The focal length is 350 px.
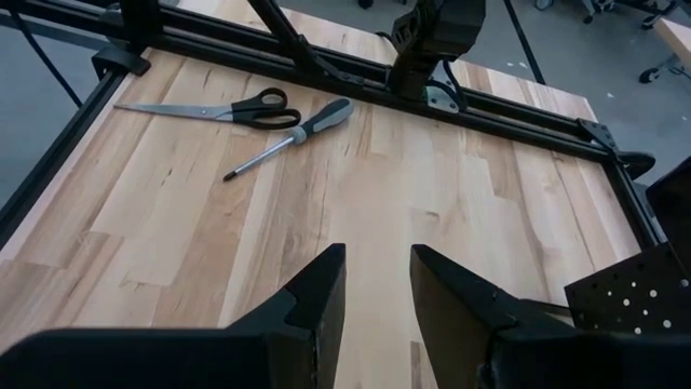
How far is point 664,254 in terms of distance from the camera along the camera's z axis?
0.934ft

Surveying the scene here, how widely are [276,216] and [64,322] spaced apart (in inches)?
7.64

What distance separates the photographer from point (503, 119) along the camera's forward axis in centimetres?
54.5

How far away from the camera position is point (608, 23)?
3.16 metres

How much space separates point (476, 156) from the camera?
20.04 inches

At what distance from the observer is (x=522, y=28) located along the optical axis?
2.65 meters

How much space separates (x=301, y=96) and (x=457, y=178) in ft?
0.79

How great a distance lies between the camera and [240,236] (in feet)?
1.14

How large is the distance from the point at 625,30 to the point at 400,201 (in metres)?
4.01

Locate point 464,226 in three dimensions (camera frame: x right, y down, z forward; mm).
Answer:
(146, 37, 430)

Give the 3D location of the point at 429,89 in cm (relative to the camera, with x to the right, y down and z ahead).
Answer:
(12.3, -16.0, 52.2)

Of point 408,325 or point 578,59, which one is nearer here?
point 408,325

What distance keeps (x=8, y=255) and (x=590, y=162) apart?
75.2 centimetres

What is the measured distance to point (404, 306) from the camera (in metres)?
0.35

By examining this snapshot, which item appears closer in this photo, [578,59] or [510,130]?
[510,130]

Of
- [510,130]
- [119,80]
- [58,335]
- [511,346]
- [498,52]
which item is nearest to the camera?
[58,335]

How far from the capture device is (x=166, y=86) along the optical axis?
42.9 centimetres

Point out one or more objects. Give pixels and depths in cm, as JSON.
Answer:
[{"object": "screwdriver", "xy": [292, 136], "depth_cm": 42.4}]
